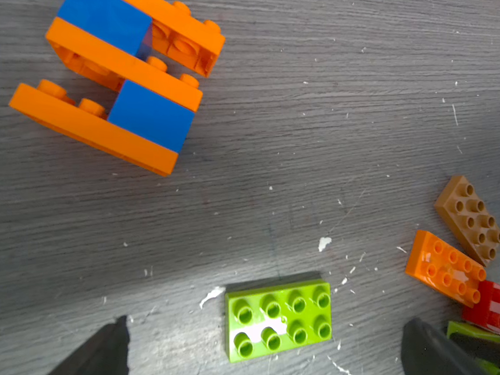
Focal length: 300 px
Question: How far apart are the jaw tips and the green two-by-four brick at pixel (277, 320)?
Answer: 8 cm away.

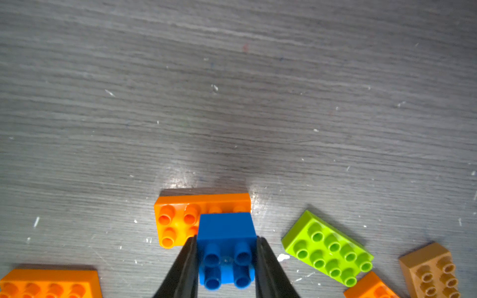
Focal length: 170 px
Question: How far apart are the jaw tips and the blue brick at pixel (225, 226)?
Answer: 1 cm away.

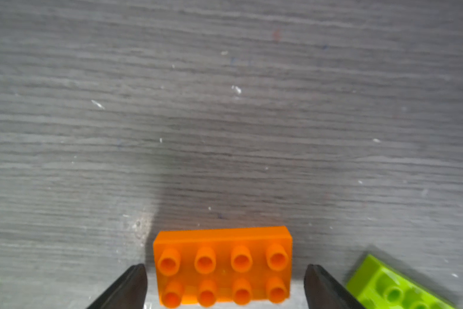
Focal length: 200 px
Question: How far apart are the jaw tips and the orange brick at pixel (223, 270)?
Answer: 1 cm away.

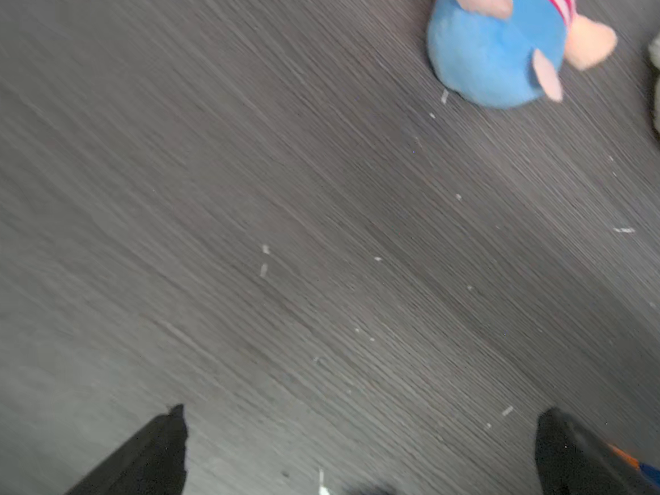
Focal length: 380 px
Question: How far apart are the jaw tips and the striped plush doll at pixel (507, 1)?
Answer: 20 cm away.

